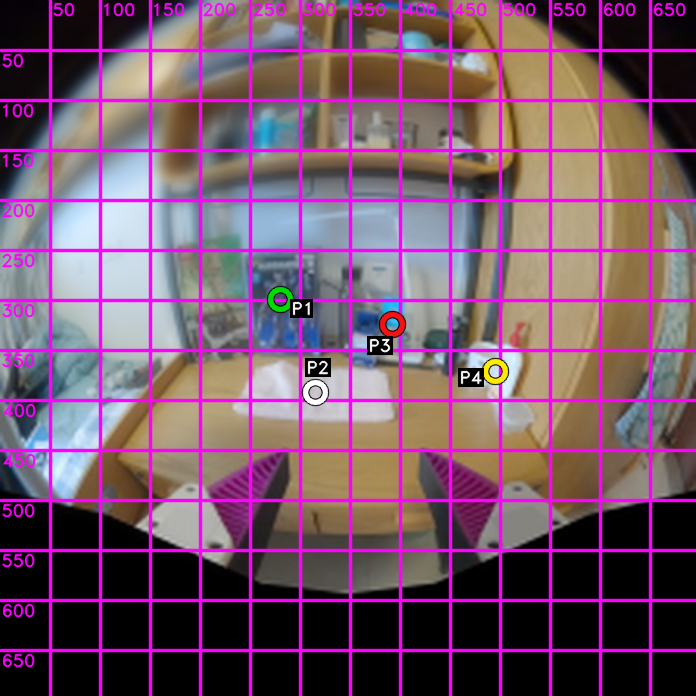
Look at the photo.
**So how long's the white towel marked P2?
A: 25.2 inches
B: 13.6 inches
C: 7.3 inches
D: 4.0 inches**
B

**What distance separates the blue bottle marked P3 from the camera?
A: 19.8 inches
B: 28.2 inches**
B

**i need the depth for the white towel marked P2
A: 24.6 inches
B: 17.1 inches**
A

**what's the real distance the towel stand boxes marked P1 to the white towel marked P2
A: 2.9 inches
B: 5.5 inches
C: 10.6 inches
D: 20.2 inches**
C

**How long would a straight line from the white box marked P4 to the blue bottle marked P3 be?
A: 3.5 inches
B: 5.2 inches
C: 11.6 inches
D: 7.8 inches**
C

